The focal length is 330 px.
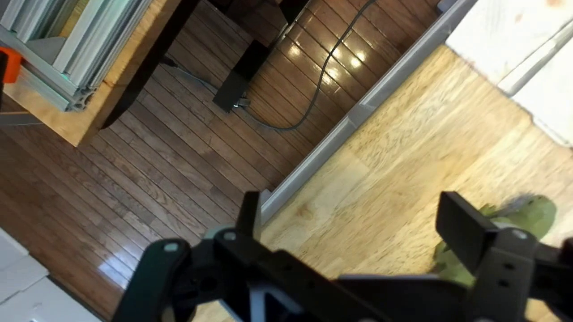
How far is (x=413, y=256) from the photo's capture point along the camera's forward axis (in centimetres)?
37.2

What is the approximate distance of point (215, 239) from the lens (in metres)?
0.113

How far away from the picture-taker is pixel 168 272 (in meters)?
0.095

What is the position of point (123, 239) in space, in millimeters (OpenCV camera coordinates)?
(-754, 349, 1493)

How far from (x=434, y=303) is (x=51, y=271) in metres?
1.971

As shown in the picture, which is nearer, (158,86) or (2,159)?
(158,86)

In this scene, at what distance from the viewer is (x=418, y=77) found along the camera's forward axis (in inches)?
13.02

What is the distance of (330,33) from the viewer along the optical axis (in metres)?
1.203

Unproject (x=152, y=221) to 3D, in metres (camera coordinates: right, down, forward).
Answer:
(-0.604, 0.257, 1.452)

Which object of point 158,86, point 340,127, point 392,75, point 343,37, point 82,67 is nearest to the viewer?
point 82,67

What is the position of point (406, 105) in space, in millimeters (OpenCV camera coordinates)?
(120, -59, 337)

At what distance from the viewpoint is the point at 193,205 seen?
1.409 metres

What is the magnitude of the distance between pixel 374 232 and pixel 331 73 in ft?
3.140

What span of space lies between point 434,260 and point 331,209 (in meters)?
0.129

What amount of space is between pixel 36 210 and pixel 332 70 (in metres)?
1.468

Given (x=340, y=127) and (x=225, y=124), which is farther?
(x=225, y=124)

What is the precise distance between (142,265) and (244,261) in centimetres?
3.1

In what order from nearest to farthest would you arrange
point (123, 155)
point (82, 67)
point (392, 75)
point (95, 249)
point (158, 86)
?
point (82, 67) → point (392, 75) → point (158, 86) → point (123, 155) → point (95, 249)

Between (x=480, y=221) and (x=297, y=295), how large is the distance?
85 mm

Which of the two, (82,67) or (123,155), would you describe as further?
(123,155)

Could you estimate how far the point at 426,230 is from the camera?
0.364 meters

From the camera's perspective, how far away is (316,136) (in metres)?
1.289

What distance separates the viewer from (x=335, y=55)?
1.214 m
